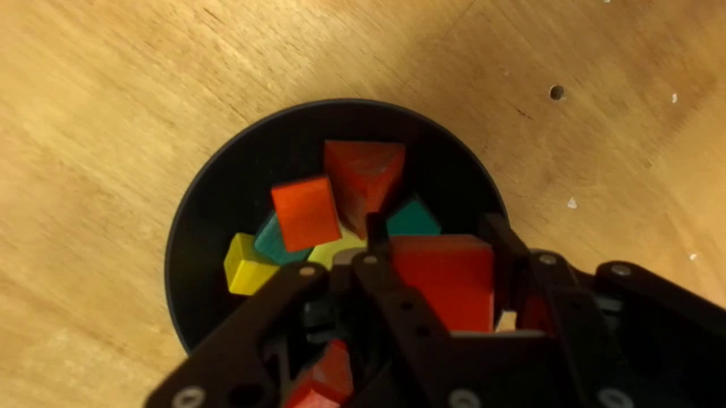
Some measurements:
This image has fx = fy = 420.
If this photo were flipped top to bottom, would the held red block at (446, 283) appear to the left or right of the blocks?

Right

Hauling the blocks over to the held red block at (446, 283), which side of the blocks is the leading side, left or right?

Right

